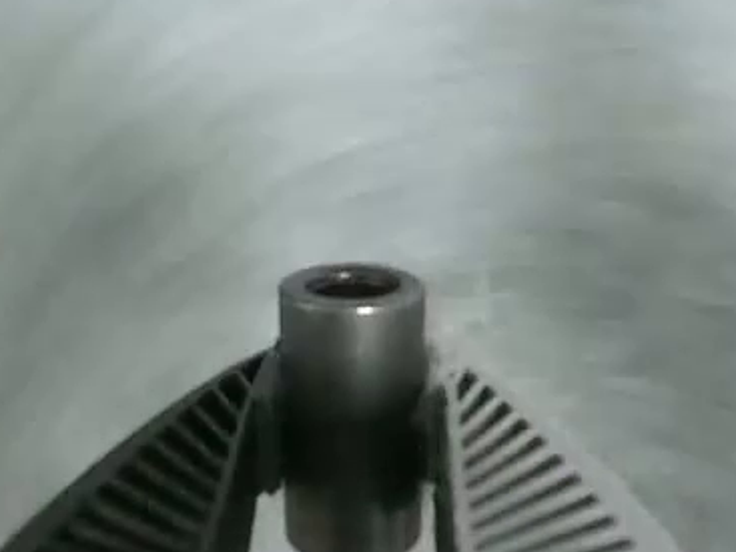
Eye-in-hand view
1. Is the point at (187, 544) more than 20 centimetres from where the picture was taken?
no
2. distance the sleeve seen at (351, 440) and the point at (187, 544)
3 centimetres
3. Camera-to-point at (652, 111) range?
28 centimetres
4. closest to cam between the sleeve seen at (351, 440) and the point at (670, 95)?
the sleeve seen at (351, 440)
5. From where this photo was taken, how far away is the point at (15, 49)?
32 centimetres
